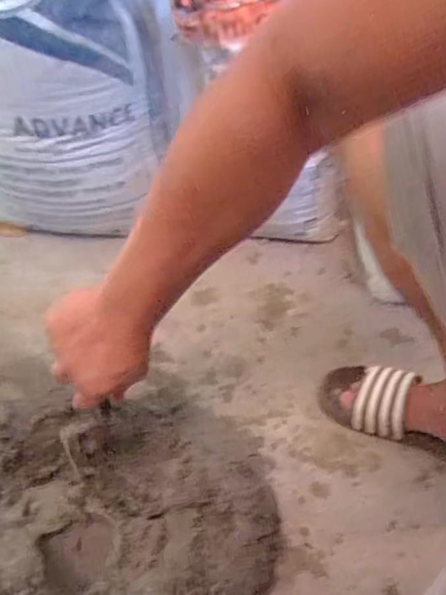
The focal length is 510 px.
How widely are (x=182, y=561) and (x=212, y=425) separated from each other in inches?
8.50

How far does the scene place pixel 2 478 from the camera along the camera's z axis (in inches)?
23.75

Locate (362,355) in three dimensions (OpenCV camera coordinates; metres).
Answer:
(0.230, 0.102, 0.803)

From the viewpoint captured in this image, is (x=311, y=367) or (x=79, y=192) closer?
(x=311, y=367)

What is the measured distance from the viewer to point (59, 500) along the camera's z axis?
0.541 metres

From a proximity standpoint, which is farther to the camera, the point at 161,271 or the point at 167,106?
the point at 167,106

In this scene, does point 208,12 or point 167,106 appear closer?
point 208,12

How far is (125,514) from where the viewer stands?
545 millimetres

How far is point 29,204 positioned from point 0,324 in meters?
0.215

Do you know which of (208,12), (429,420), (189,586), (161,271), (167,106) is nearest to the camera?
(161,271)

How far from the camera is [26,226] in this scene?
3.128 feet

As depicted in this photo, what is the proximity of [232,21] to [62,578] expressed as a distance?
0.711 meters

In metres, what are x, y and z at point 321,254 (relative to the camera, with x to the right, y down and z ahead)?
(0.189, -0.068, 0.963)

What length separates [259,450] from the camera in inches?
26.51

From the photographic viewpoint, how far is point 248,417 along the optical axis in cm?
70.8

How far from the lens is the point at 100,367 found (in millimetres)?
475

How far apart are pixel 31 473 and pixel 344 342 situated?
50.4cm

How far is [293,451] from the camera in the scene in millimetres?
673

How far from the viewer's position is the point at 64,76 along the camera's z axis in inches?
29.87

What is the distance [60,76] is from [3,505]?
0.569 metres

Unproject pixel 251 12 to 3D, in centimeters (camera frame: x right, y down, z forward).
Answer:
(4.2, -35.4, 71.4)

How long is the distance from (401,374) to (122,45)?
0.608m

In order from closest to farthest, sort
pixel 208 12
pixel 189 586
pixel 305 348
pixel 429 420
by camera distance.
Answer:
pixel 189 586 → pixel 429 420 → pixel 208 12 → pixel 305 348
